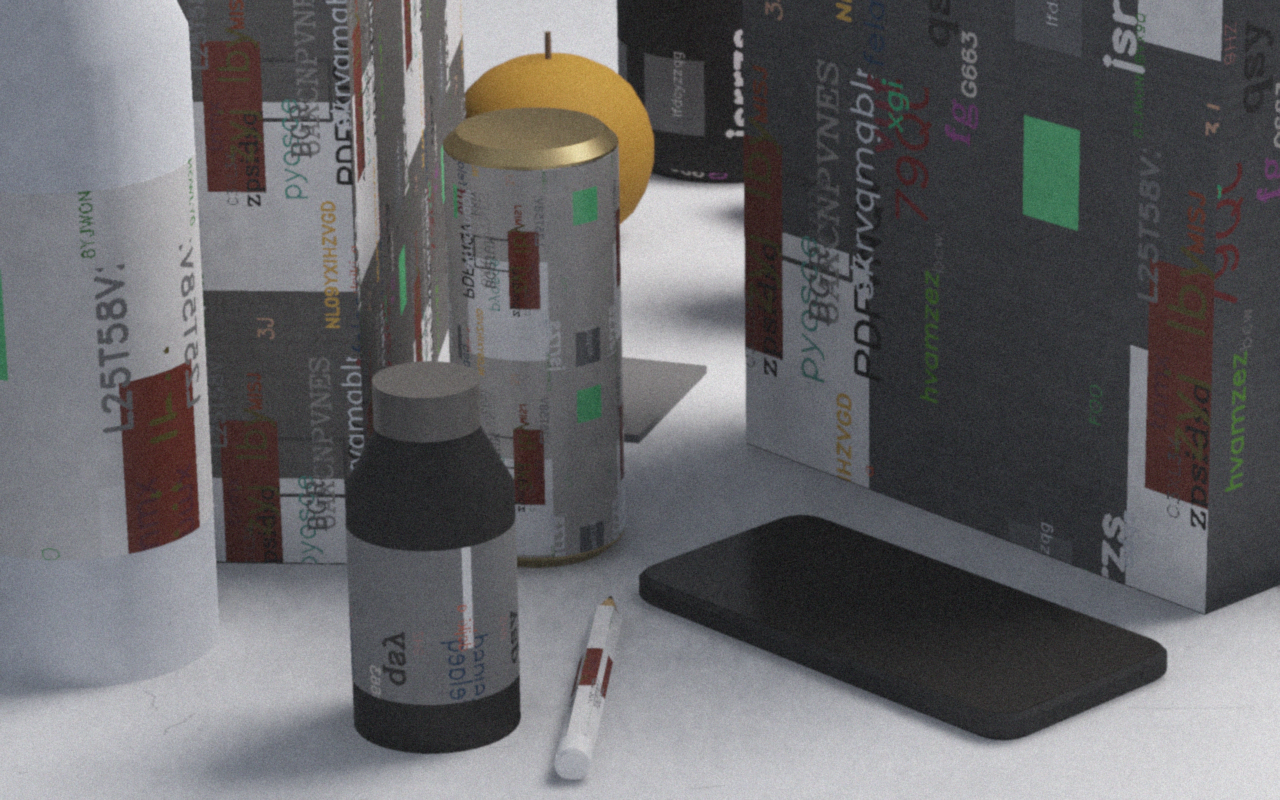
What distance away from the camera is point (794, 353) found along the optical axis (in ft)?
4.852

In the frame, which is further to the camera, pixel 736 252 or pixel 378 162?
pixel 736 252

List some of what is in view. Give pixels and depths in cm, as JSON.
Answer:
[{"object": "bottle", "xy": [432, 568], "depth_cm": 126.3}, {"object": "can", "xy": [542, 317], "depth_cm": 137.9}]

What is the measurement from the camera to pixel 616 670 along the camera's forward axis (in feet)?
4.381

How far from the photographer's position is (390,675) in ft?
4.191

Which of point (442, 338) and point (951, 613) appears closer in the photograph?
point (951, 613)

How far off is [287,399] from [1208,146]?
11.46 inches

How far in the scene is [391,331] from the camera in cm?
146.4

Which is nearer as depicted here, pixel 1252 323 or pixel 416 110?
pixel 1252 323

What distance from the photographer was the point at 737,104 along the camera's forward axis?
176.1cm

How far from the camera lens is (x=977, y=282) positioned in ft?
4.613

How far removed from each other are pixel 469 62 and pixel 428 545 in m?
0.709

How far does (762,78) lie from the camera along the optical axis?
1.459m

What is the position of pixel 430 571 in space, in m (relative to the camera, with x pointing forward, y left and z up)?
(1.263, 0.058, -0.047)

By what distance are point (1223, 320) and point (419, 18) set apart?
1.069ft

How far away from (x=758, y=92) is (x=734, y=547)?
0.155m

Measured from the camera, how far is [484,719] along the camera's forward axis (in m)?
1.284

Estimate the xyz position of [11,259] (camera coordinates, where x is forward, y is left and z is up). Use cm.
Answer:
(128.6, 17.6, 3.9)
